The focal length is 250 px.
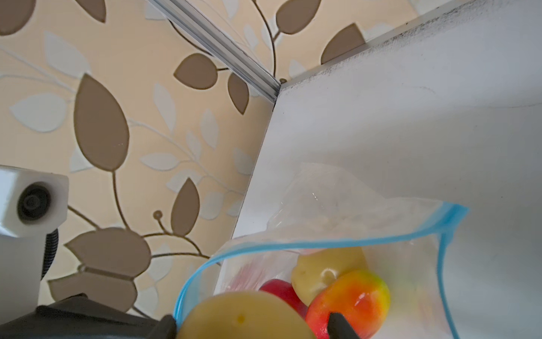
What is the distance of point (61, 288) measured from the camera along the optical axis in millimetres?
373

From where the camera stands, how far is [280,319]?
0.076 metres

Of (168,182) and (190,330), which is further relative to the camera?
(168,182)

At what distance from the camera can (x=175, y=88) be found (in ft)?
1.668

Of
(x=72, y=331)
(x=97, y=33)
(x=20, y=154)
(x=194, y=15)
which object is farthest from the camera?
(x=194, y=15)

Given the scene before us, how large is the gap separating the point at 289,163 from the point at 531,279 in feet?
1.026

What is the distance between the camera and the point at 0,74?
1.132 feet

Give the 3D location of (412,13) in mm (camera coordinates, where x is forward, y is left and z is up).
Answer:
(394, -201, 207)

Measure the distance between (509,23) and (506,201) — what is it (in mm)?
178

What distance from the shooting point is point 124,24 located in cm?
45.5

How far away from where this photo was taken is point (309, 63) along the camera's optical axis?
547mm

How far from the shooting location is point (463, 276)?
0.216m

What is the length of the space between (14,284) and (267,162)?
1.333 feet

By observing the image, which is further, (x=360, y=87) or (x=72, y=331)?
(x=360, y=87)

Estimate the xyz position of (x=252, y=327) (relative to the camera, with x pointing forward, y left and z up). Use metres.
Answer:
(0.072, 0.005, -0.044)

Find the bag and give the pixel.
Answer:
(366, 211)

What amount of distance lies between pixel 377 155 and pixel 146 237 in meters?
0.413

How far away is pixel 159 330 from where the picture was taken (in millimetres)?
76
